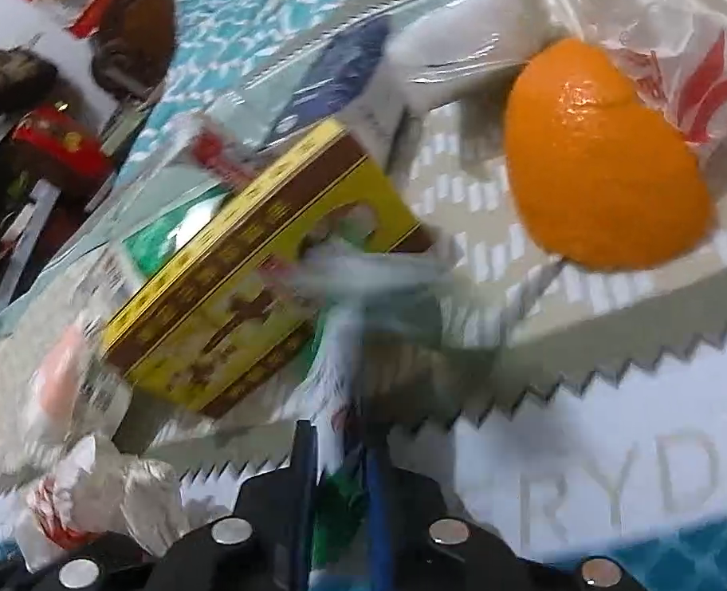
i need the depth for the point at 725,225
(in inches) Roughly 4.4 in from the viewpoint.
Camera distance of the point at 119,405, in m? Maybe 0.210 m.
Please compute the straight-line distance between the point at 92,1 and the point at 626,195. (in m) approx 2.302 m
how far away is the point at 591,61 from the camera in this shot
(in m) It's about 0.120 m away.
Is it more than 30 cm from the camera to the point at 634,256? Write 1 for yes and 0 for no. 0
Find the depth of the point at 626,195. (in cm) It's 11.6 cm away.
